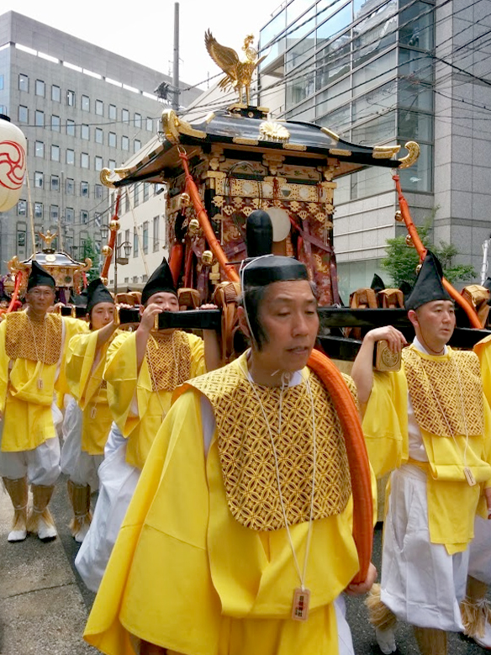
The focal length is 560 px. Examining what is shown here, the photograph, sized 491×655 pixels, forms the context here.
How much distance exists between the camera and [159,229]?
31349 mm

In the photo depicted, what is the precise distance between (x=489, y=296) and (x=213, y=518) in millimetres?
3190

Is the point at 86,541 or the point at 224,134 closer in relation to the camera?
the point at 86,541

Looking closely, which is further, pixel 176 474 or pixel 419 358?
pixel 419 358

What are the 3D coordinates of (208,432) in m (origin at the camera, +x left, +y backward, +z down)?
(0.11, -1.62, 0.31)

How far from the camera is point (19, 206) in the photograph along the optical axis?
4693cm

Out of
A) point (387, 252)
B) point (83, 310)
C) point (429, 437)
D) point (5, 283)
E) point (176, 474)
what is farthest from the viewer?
point (387, 252)

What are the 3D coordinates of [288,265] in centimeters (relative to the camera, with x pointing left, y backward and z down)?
(-12, -161, -18)

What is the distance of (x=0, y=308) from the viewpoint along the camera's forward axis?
448 inches

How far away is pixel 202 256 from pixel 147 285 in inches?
73.9

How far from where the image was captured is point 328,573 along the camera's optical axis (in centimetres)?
159

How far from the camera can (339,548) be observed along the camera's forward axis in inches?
64.8

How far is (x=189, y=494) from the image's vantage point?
60.9 inches

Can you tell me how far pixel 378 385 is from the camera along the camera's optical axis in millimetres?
2610

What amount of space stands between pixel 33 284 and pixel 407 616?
3.89 metres

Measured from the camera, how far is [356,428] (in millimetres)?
1680

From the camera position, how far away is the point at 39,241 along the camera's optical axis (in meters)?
46.3

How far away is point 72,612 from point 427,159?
1853cm

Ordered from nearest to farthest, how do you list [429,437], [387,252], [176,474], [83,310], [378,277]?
[176,474], [429,437], [378,277], [83,310], [387,252]

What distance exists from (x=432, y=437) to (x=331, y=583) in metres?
1.42

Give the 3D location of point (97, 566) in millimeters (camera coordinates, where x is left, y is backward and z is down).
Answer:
(774, -2902, 1253)

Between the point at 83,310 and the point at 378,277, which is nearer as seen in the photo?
the point at 378,277

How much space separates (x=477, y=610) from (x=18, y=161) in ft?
22.8
